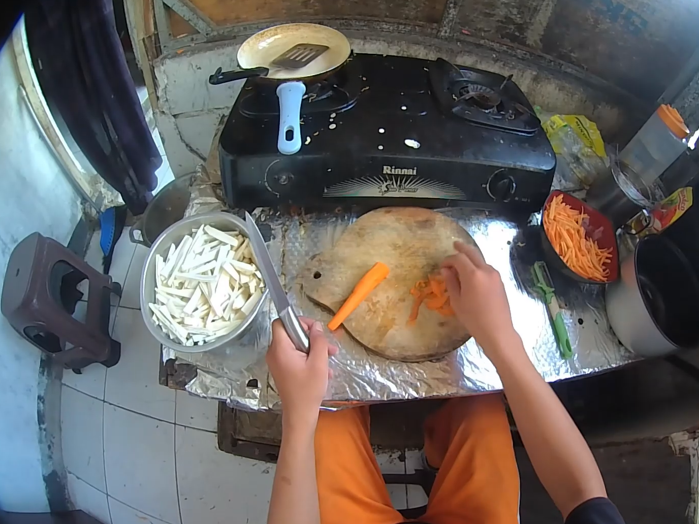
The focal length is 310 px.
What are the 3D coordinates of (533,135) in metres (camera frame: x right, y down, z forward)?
(0.328, -0.247, 0.473)

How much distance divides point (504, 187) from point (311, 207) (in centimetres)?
31.7

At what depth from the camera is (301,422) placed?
1.061 ft

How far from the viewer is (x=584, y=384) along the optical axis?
0.88 metres

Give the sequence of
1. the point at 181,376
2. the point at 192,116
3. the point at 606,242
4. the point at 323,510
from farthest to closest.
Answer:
the point at 192,116 → the point at 606,242 → the point at 181,376 → the point at 323,510

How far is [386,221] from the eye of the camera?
18.97 inches

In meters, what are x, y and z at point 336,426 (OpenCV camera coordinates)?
(-0.028, 0.233, 0.404)

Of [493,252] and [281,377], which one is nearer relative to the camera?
[281,377]

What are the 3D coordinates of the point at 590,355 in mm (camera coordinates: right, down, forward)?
(401, 159, 394)

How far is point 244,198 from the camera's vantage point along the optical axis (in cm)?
49.9

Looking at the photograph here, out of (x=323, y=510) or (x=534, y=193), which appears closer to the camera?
(x=323, y=510)

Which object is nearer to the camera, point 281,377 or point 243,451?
point 281,377

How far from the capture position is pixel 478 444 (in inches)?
15.82

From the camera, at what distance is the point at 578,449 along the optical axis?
0.22 m

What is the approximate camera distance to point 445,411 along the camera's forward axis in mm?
549

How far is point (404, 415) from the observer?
0.89 metres

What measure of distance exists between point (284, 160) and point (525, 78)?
0.66 m

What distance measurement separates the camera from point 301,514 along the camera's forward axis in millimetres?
292

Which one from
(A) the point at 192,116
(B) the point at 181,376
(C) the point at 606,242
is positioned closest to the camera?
(B) the point at 181,376

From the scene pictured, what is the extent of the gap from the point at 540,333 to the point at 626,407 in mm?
946

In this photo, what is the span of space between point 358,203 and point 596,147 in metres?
0.71

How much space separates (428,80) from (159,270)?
22.43 inches

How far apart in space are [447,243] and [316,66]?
0.40 meters
